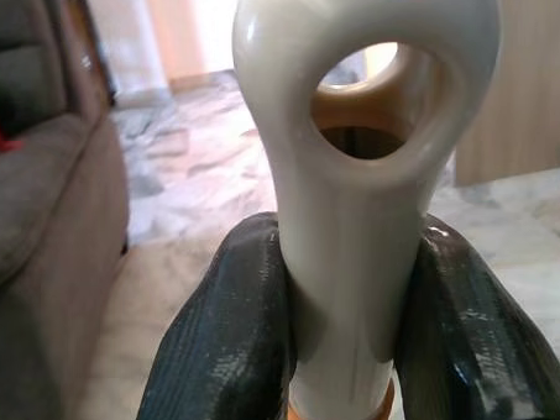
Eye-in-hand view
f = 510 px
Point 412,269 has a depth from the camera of 8 centimeters.
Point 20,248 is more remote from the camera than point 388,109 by 75 centimeters.
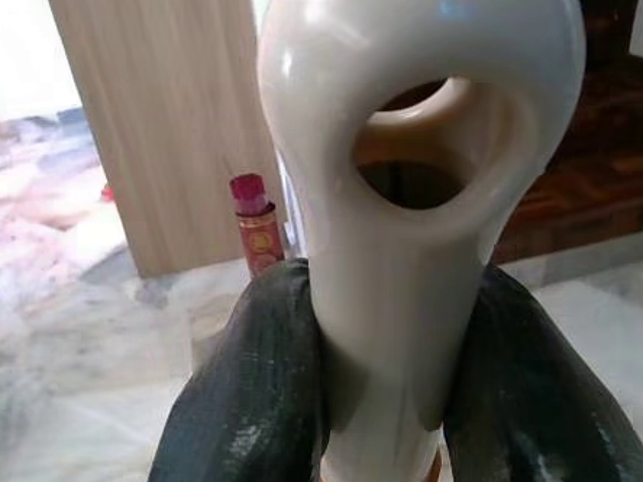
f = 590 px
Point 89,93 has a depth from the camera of 129 centimeters.
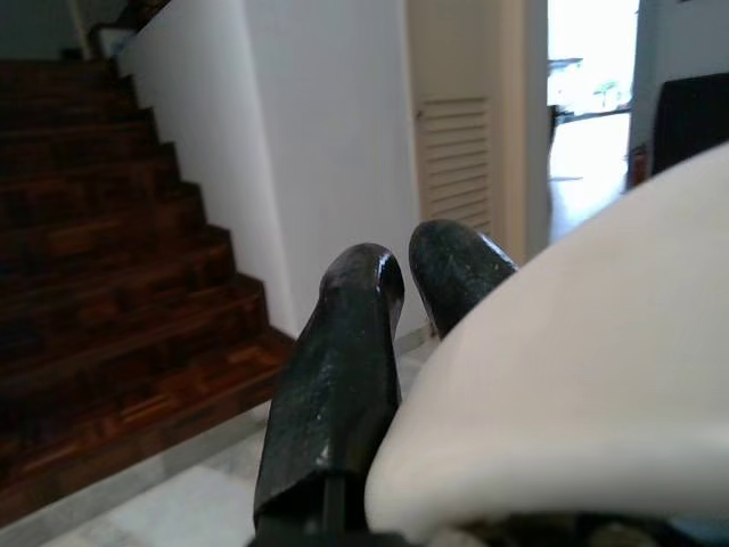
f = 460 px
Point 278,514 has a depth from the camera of 10 centimeters.
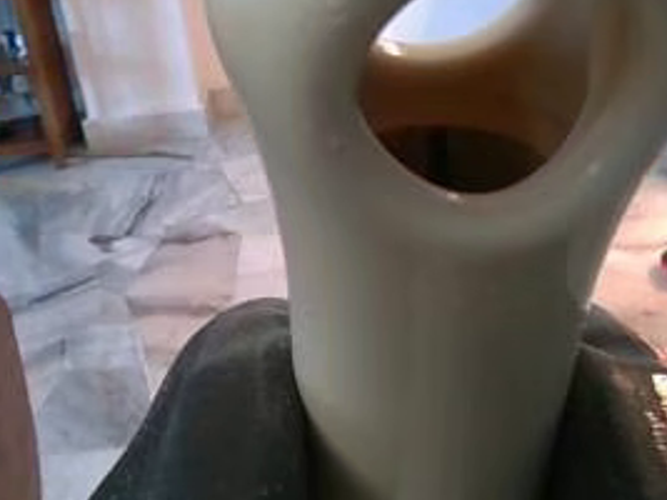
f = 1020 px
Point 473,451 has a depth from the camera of 7 centimeters.
